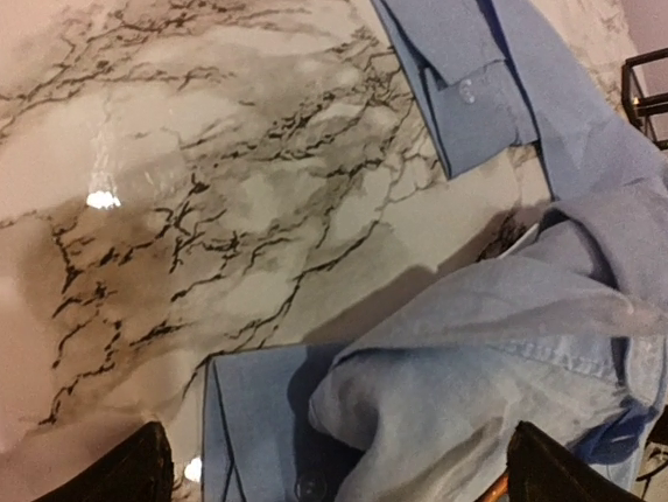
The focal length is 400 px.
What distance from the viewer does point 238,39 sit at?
10.9cm

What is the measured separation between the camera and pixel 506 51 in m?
0.176

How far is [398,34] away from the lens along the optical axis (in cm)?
14.4

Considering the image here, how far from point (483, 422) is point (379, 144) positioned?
0.100 meters

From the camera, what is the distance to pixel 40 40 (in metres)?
0.076

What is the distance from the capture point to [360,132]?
0.440 ft

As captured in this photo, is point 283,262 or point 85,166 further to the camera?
point 283,262

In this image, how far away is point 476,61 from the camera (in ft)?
0.532

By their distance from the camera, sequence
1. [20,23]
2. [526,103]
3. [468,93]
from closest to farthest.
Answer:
[20,23]
[468,93]
[526,103]

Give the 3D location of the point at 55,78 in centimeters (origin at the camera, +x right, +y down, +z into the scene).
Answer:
(-7.3, -4.5, 8.0)

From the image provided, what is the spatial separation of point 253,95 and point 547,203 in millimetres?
178

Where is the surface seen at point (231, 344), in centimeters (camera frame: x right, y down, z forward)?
(-2.9, 2.7, 10.9)

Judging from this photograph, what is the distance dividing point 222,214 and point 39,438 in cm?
8.2

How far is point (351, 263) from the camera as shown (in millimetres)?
132

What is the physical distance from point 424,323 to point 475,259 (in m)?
0.072

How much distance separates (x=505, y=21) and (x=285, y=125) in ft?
0.478

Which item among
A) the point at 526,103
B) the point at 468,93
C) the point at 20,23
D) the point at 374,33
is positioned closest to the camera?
the point at 20,23

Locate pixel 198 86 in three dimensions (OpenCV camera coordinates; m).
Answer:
(-0.039, -0.047, 0.103)

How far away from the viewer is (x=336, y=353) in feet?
0.414

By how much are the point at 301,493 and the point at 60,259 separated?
10.2 centimetres

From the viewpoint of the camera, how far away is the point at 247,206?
11.2 centimetres

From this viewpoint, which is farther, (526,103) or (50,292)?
(526,103)

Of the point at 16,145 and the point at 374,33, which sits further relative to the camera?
the point at 374,33
